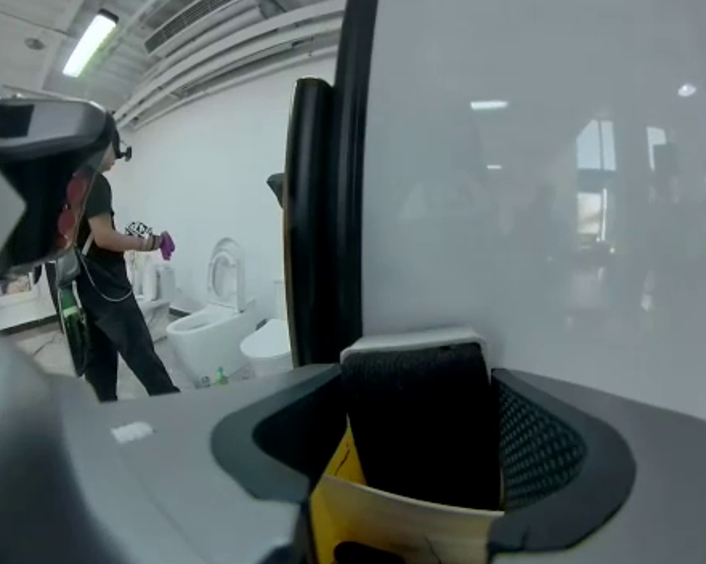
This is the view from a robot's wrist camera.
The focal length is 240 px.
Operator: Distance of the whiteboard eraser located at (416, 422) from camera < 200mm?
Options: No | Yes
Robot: Yes
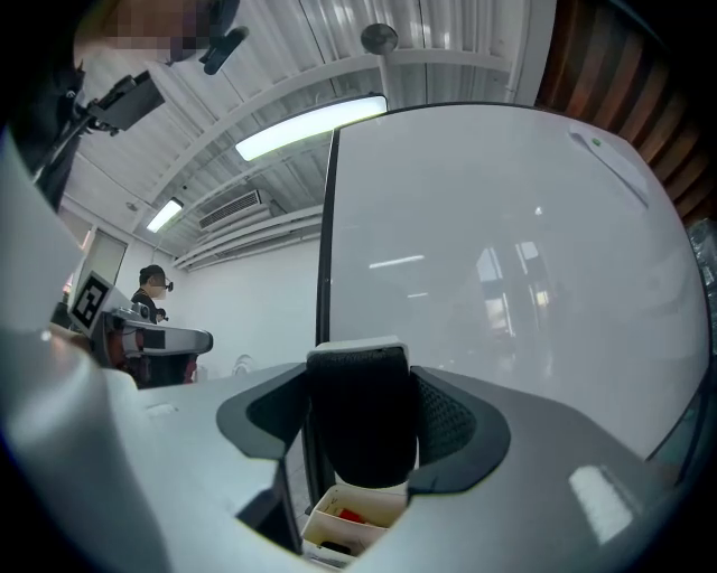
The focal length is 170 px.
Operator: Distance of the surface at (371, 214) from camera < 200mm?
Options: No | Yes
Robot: No
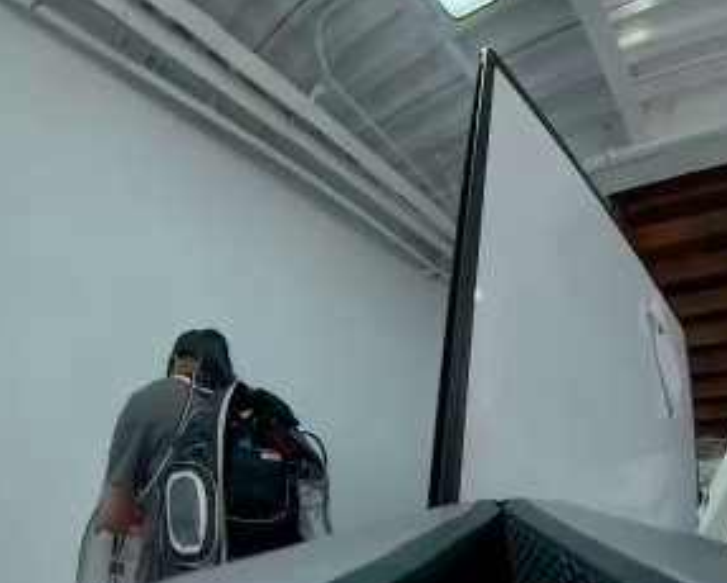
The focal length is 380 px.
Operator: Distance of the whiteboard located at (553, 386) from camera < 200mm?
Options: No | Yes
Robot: No
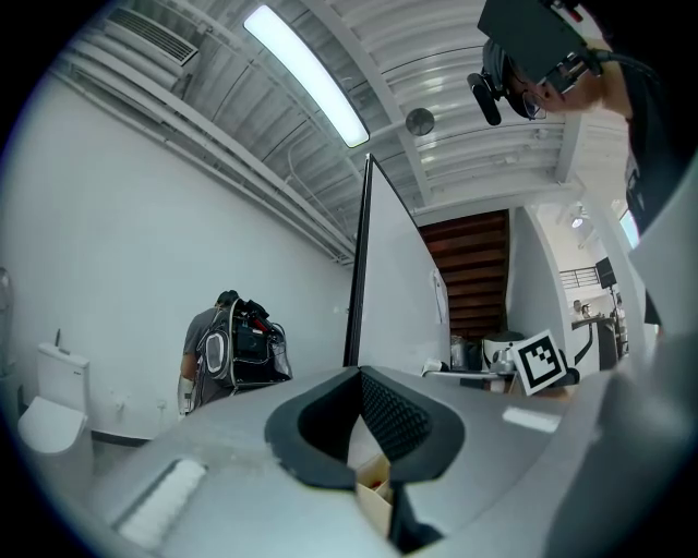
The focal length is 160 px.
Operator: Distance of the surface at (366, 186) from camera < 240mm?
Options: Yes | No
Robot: No
